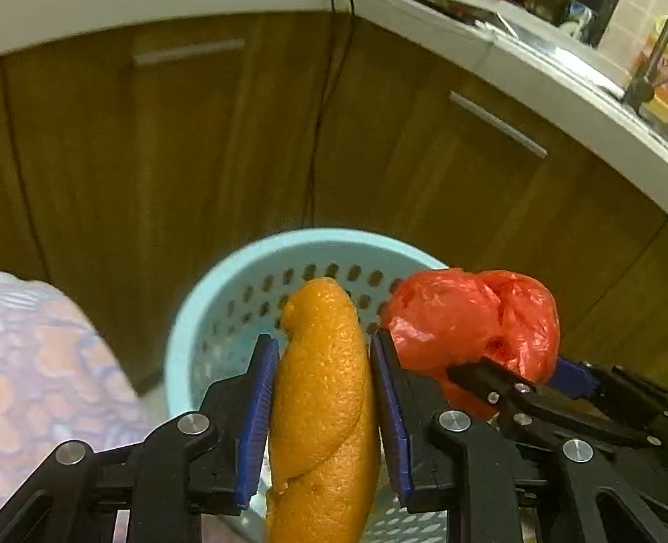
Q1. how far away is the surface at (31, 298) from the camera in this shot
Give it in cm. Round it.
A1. 18 cm

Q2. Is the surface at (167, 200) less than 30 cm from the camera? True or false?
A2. false

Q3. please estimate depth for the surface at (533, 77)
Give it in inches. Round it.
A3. 15 in

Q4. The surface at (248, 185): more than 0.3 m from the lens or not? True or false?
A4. true

